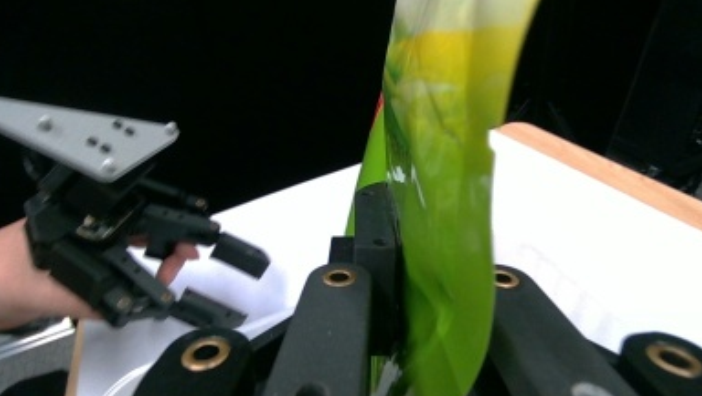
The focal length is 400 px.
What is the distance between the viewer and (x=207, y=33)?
0.805 meters

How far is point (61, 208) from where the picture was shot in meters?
0.219

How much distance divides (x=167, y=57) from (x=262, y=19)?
0.213 m

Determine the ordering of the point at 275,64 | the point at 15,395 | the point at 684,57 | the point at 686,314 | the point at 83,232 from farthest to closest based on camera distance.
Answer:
1. the point at 684,57
2. the point at 275,64
3. the point at 15,395
4. the point at 686,314
5. the point at 83,232

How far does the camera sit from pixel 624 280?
30.0 cm

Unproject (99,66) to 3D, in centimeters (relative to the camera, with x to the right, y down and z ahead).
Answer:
(-45.0, -23.6, 72.4)

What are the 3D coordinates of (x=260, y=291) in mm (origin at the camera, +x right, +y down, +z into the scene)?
(-76, 79, 337)

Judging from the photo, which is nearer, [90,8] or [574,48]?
[90,8]

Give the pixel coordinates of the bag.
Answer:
(443, 221)

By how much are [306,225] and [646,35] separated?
1.212 metres

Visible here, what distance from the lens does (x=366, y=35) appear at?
100.3 cm

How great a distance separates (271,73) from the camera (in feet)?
3.020

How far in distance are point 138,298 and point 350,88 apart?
90.3 cm

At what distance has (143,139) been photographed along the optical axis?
0.225 metres

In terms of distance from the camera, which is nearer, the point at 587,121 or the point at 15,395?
the point at 15,395

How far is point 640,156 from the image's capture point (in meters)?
1.321

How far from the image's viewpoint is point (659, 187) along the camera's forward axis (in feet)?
1.328

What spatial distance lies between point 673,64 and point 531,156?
1069mm
